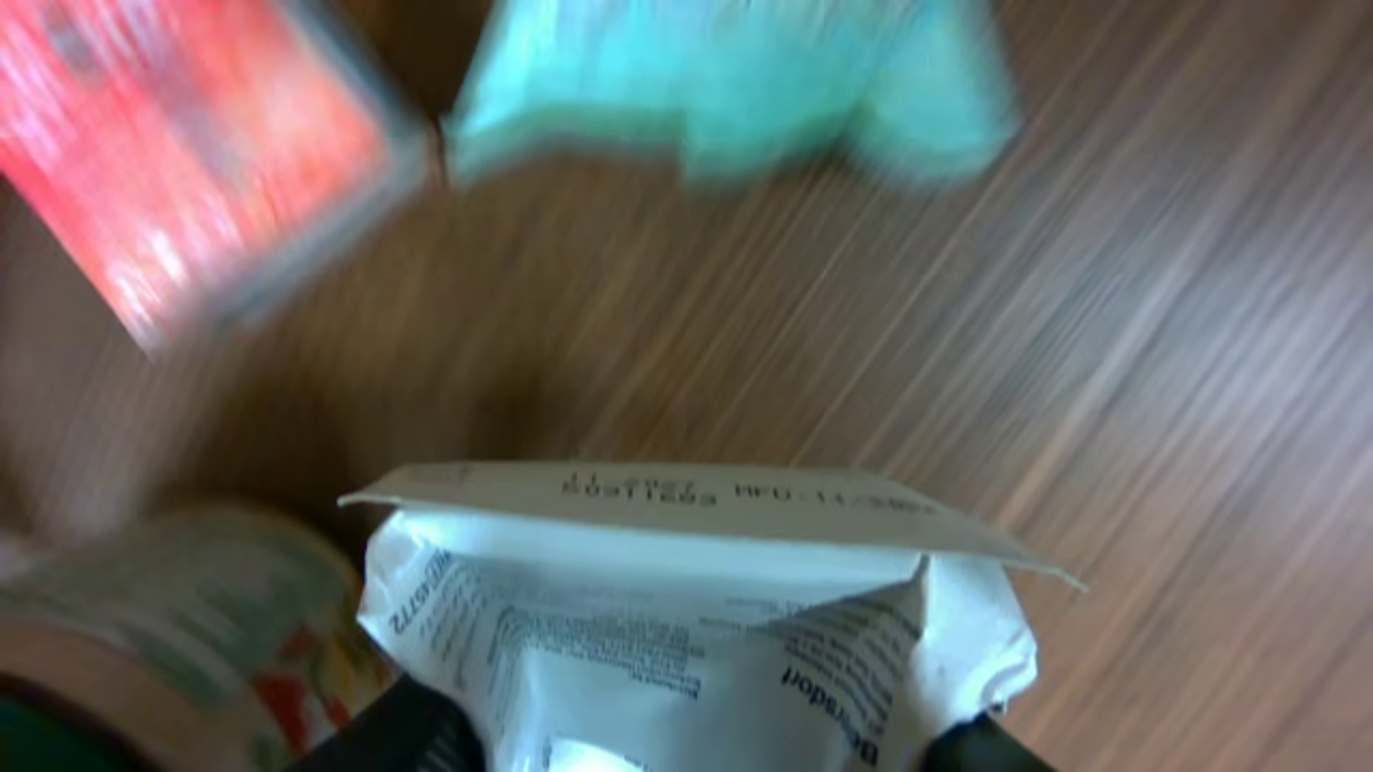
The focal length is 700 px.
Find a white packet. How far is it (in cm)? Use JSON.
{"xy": [666, 618], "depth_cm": 7.3}
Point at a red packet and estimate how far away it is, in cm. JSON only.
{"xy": [211, 149], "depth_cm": 10.2}
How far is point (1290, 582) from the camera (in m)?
0.142
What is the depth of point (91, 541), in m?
0.138
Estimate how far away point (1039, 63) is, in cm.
12.4
